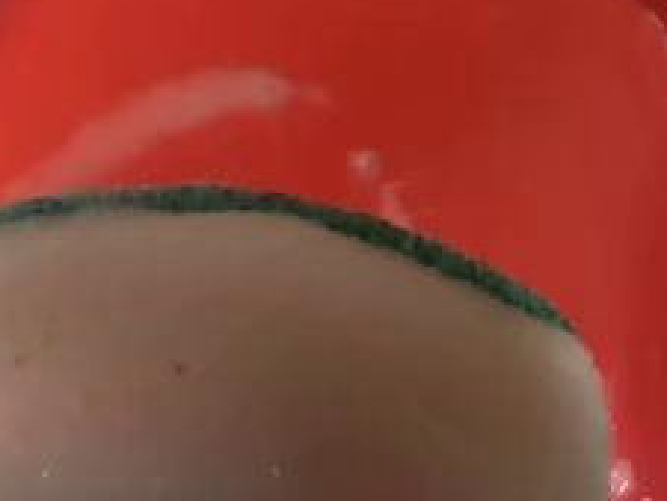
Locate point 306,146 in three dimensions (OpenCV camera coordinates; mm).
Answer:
(-7, -25, 236)

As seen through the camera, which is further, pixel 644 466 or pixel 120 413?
pixel 644 466

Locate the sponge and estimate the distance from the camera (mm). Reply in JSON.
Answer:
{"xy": [206, 463], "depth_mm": 73}

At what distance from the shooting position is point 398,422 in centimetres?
7.6

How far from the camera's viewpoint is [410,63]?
24.8 centimetres

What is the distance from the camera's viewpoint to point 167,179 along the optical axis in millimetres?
218

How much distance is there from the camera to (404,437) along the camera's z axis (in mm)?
76

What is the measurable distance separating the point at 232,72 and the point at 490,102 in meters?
0.076

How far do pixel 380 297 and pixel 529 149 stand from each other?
7.99 inches

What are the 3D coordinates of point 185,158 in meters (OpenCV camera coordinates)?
(-0.035, -0.021, 0.220)

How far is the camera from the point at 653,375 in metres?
0.310

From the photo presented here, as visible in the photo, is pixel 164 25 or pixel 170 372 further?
pixel 164 25

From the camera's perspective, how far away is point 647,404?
310mm

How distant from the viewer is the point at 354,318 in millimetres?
76

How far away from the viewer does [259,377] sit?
7.4 cm

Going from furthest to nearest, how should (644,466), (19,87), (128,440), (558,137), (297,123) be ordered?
1. (644,466)
2. (558,137)
3. (297,123)
4. (19,87)
5. (128,440)

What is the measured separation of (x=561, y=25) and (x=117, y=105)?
0.129 metres
